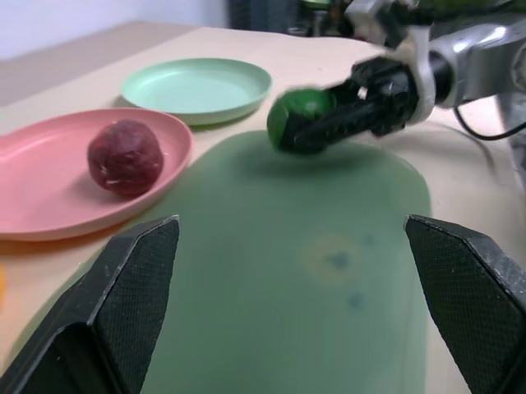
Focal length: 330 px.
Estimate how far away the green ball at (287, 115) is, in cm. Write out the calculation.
Actual size ≈ 5.5 cm
Edge pixels: (267, 130), (323, 90)
Size in pixels = √((323 - 267)² + (130 - 90)²) = 69 px
Depth = focal length · actual size / size in pixels = 330 · 5.5 / 69 = 26.3 cm
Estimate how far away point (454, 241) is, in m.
0.08
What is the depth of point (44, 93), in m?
0.45
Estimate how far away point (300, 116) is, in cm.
25.2
